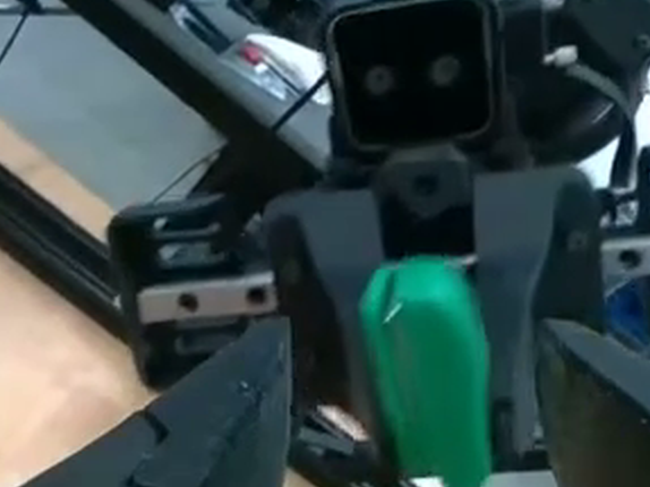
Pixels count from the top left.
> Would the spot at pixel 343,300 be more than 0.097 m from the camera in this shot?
yes
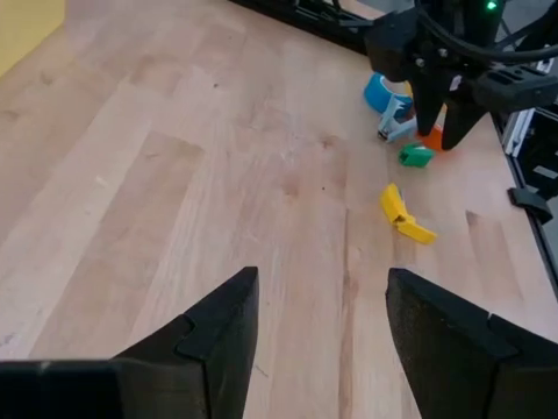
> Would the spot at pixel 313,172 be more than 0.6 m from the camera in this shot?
no
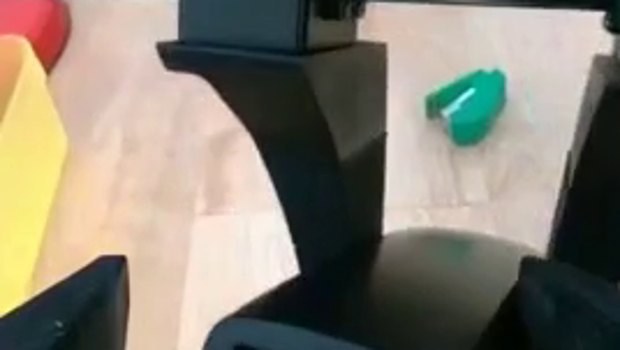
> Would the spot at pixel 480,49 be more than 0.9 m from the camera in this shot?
no
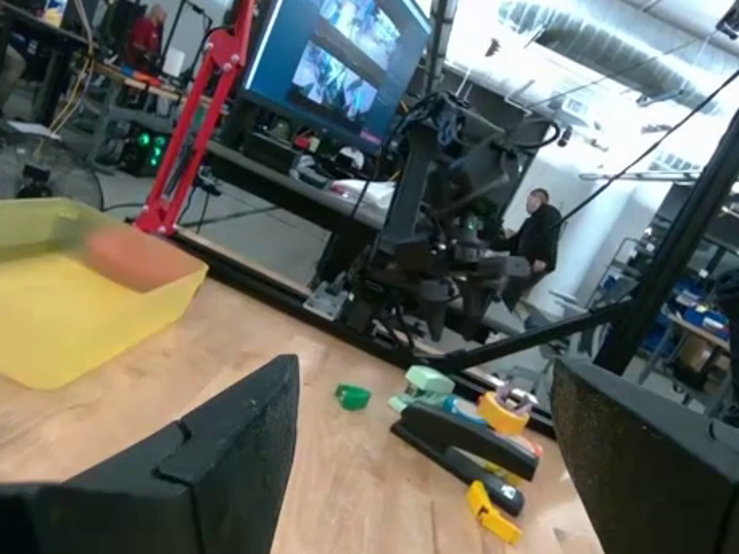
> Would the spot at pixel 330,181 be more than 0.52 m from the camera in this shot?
yes
